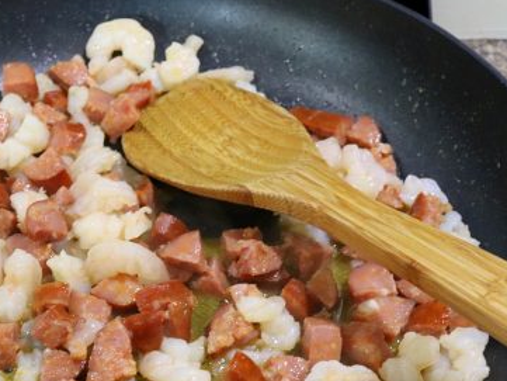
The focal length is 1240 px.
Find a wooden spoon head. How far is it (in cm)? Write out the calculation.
Position in the image: (226, 146)
Edge pixels: (138, 123), (326, 177)
Span in pixels = √((326 - 138)² + (177 - 123)²) = 196 px
Real span ≈ 7.2 cm
Distance from the camera = focal length · real span / span in pixels = 1240 · 7.2 / 196 = 45.6 cm
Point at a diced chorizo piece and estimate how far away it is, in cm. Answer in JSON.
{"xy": [110, 356], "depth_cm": 41.4}
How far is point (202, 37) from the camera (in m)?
0.509
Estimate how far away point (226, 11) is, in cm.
50.6
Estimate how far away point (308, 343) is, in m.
0.416
